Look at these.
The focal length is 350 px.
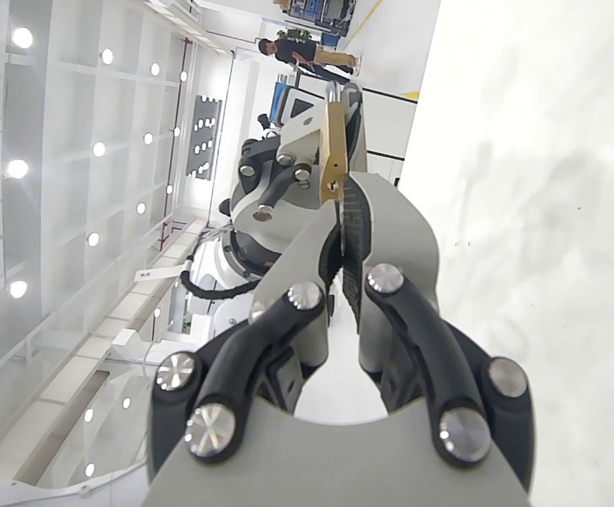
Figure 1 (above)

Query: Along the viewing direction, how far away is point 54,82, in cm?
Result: 370 centimeters
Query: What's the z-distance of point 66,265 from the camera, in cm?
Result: 477 centimeters
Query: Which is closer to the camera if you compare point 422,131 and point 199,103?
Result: point 422,131
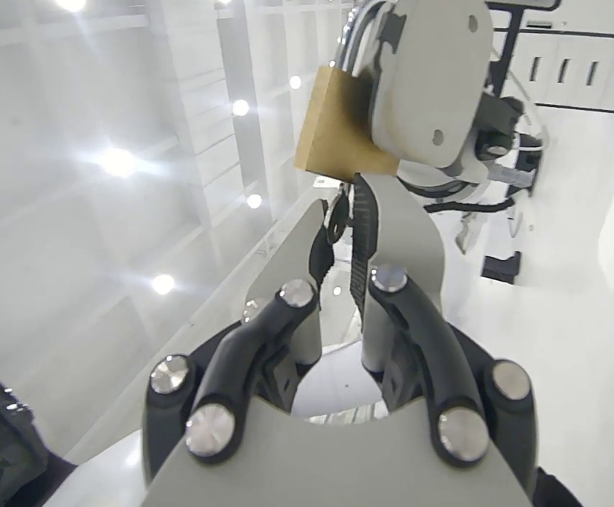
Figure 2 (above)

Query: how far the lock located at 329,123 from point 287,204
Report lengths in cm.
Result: 586 centimeters
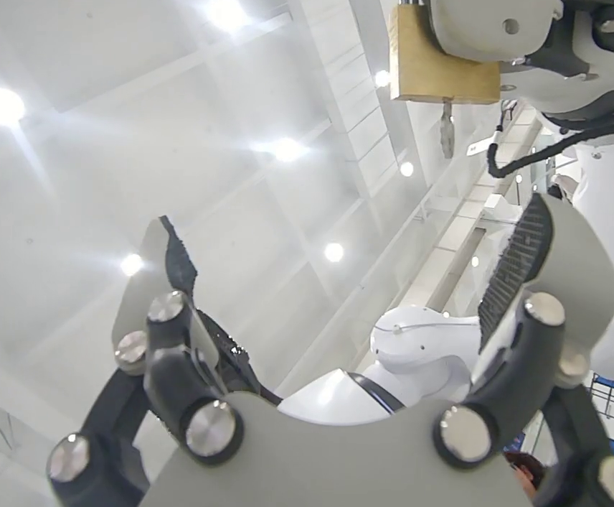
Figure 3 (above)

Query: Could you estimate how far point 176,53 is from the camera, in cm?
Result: 394 centimeters
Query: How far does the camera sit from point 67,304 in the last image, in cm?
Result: 418 centimeters
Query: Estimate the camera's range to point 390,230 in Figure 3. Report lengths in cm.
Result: 711 centimeters
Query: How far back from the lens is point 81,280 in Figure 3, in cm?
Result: 420 centimeters
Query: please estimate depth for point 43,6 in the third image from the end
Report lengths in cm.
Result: 322 centimeters
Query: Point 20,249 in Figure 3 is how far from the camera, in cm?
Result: 372 centimeters
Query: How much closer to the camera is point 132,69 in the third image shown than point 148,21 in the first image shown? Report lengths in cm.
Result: 115 centimeters
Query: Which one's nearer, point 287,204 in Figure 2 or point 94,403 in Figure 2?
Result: point 94,403 in Figure 2
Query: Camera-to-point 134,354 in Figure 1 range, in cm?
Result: 519 centimeters
